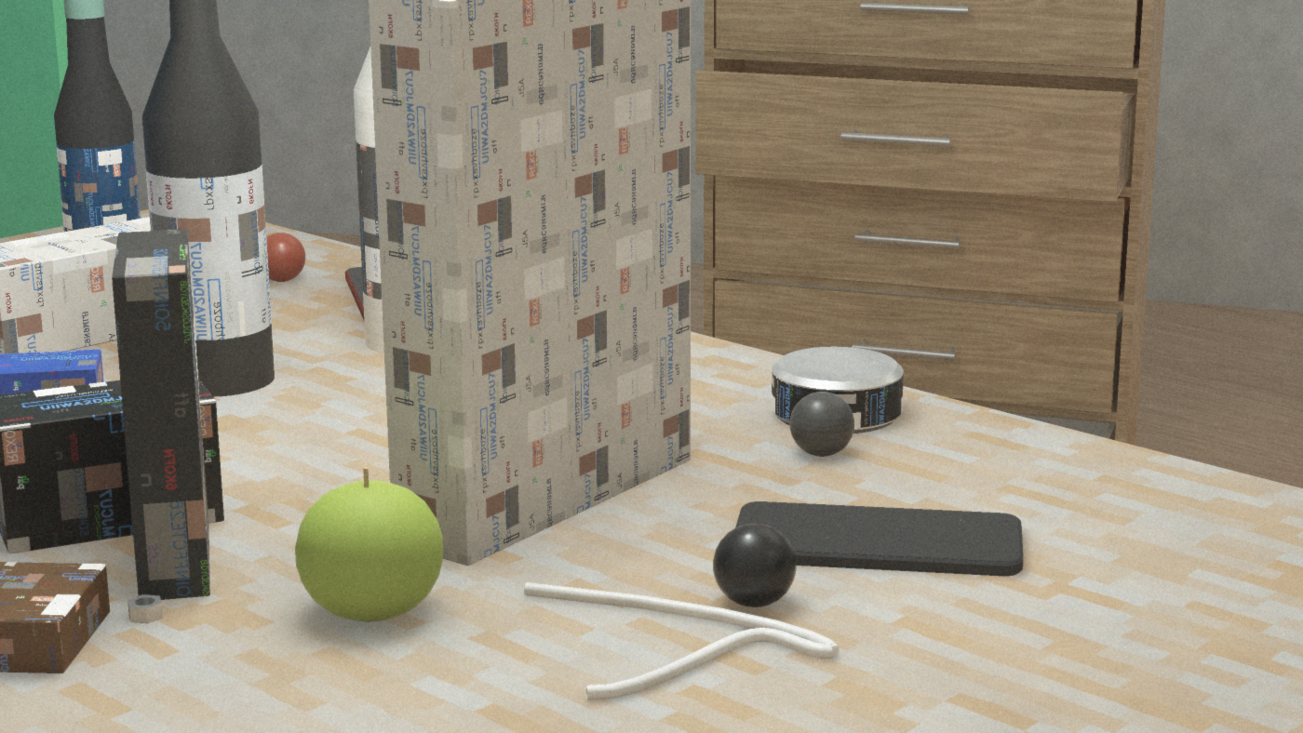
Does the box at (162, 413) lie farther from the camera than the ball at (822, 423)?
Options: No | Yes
No
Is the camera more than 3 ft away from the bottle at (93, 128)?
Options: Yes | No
Yes
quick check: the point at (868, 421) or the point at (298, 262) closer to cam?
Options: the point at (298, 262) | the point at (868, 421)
the point at (868, 421)
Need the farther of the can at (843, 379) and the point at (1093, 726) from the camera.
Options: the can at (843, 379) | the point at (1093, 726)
the can at (843, 379)
